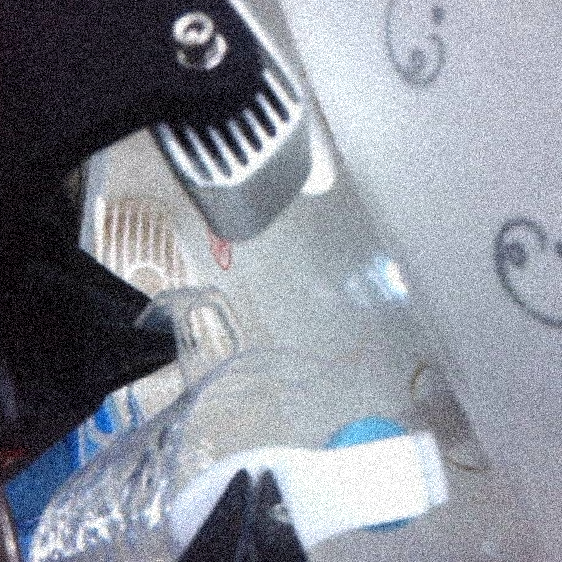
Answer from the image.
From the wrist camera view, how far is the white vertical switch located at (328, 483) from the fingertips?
Approximately 1.4 centimetres
